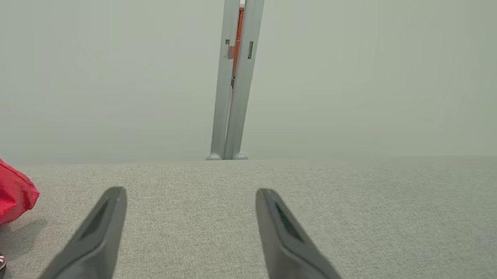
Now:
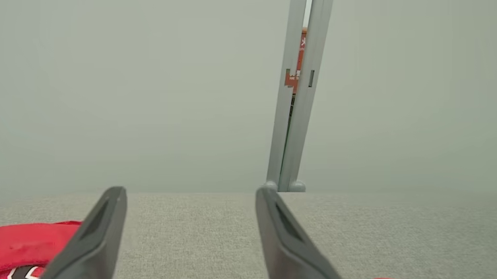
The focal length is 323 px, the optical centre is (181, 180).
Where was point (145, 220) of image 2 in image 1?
[77, 188]
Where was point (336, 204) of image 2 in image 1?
[267, 167]
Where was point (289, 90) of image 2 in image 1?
[229, 61]
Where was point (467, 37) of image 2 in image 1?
[393, 12]
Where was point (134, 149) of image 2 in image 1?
[75, 122]
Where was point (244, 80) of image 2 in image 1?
[184, 50]
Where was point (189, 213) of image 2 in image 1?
[123, 180]
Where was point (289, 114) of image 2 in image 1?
[230, 86]
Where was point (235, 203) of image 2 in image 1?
[171, 170]
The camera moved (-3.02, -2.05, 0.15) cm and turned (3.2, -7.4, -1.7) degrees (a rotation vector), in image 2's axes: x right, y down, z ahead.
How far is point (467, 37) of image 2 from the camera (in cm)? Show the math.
Match in image 1: (393, 12)
Lens distortion: too large to triangulate
Depth ~ 62.8 cm
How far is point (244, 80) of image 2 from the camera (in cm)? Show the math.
Match in image 1: (184, 50)
Lens distortion: small
Without the rotation = (184, 50) rotated by (-3.2, 7.4, 1.7) degrees = (229, 70)
Parallax in x = 229 - 244 = -15 px
Pixels from centre = 229 - 181 = 48 px
Depth = (focal length * move right - pixels from centre * move ahead) / parallax = (323 * (-3.02) - 48 * 0.15) / (-15) = (-975.46 - 7.2) / (-15) = -982.66 / (-15) = 65.5 cm
